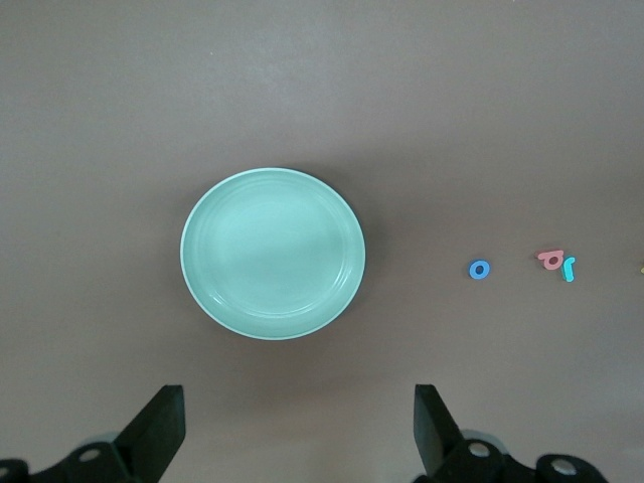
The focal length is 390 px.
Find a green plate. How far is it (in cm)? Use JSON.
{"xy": [274, 240], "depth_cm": 43.5}
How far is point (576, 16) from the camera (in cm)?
39.0
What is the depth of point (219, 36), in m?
0.370
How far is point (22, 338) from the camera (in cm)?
45.2
